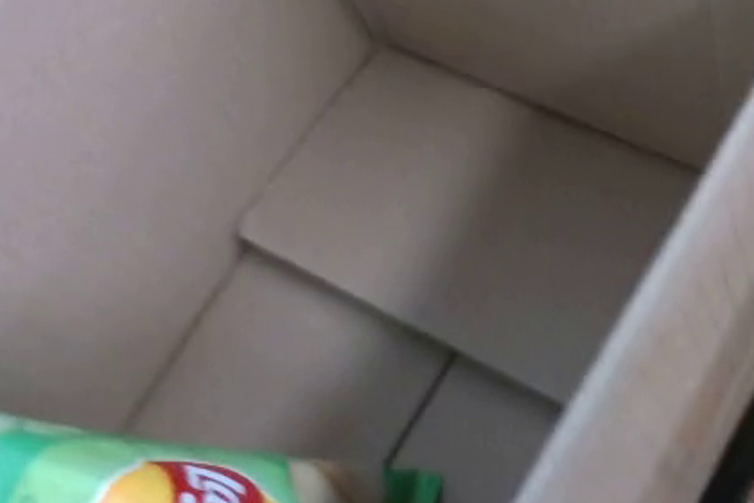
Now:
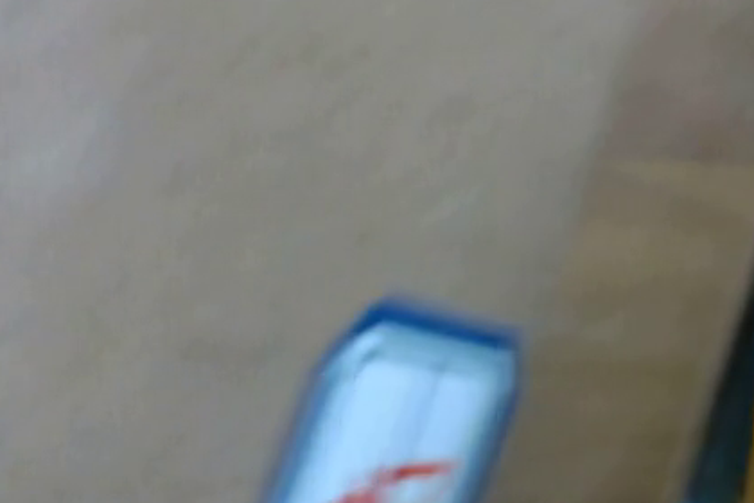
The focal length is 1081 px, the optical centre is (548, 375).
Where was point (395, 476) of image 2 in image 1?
out of view
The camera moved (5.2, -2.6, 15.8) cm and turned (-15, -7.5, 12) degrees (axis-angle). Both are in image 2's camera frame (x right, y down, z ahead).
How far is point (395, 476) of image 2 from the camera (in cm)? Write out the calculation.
Match in image 1: out of view, so can't triangulate
Estimated depth ≈ 9.0 cm
